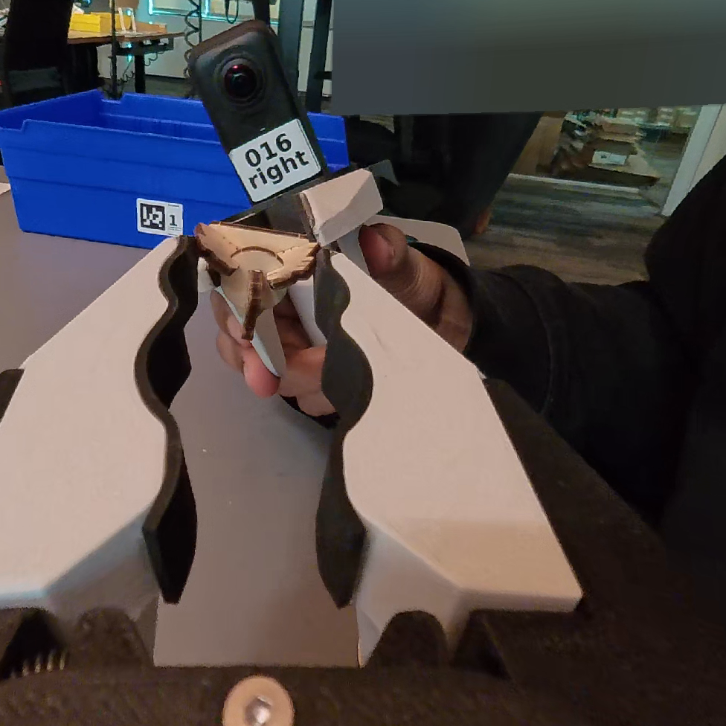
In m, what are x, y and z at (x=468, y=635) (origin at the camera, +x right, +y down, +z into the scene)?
(0.010, 0.028, 0.070)

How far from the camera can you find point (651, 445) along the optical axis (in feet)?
1.157

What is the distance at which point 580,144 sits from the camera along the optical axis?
4.584 metres

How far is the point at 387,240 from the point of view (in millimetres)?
231

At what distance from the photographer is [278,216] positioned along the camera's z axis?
25.7 centimetres

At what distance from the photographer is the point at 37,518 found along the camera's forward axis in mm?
67

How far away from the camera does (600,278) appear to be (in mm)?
2777

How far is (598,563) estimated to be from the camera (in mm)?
74

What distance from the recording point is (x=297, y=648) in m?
0.217

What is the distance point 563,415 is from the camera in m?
0.333

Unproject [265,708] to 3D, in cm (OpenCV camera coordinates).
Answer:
(-0.9, 3.0, 5.5)
